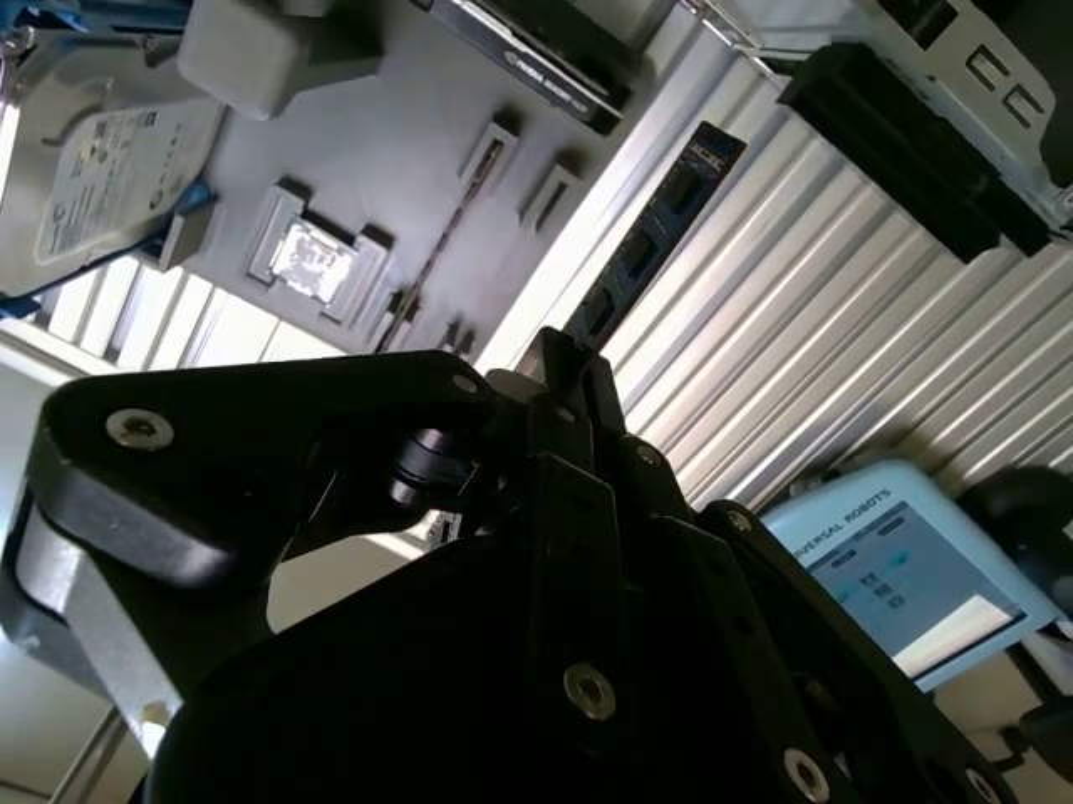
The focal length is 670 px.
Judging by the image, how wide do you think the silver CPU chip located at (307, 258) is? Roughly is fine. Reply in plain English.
Roughly 38 mm.
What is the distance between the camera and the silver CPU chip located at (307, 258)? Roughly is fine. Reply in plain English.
I'd say 346 mm.
